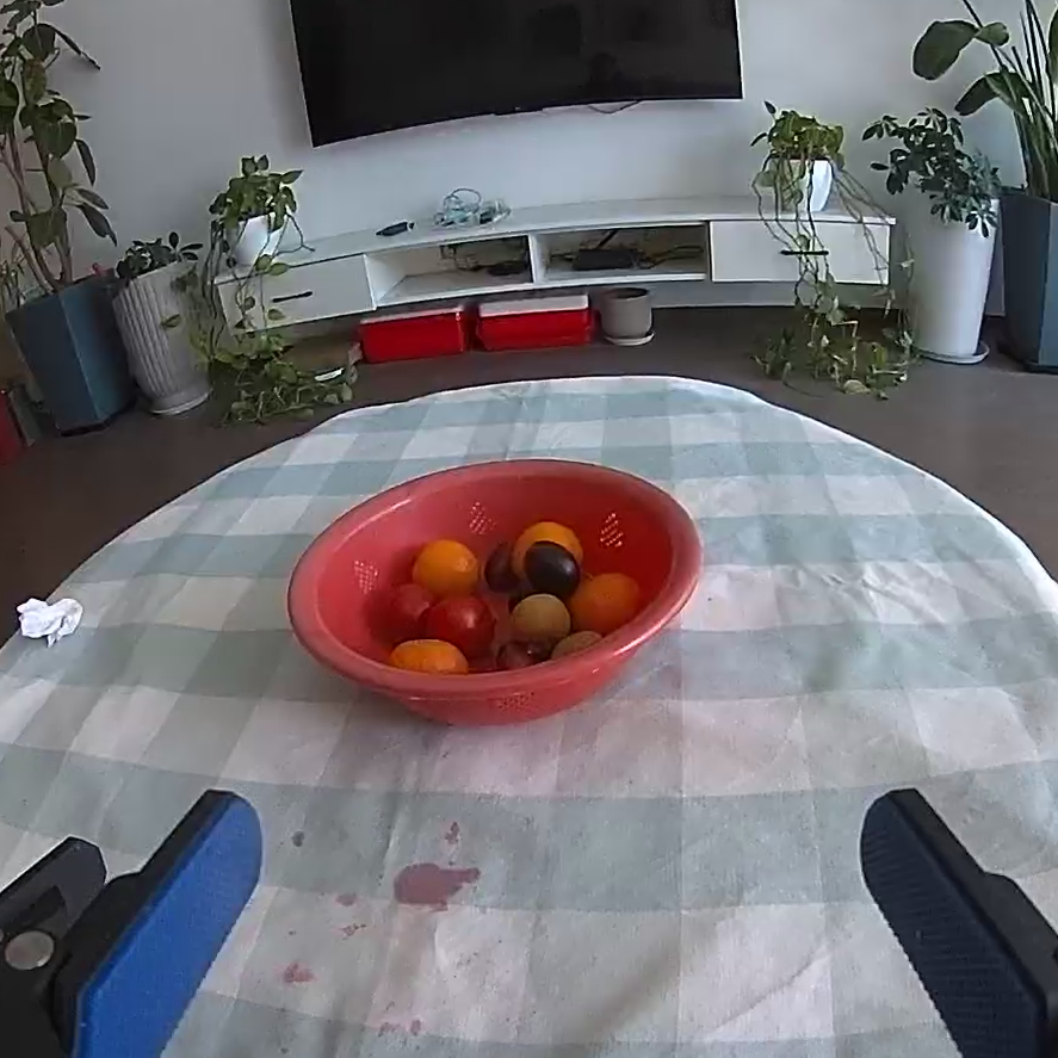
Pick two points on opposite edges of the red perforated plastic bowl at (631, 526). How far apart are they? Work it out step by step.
True span ≈ 18.7 cm
Opposite edges: (290, 616), (699, 570)
Span in the image = √((699 - 290)² + (616 - 570)²) = 412 px
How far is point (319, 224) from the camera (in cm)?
215.0
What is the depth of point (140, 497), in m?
1.792
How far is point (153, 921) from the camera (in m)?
0.075
